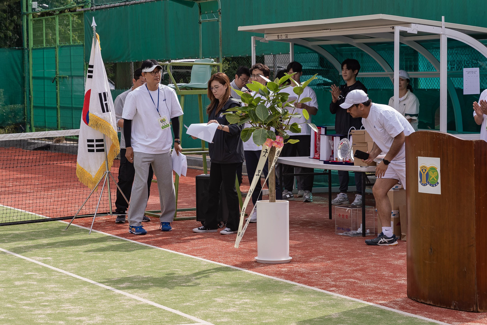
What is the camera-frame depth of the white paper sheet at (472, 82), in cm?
1556.6
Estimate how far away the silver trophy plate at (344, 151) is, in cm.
1322.4
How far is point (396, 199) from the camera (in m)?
12.244
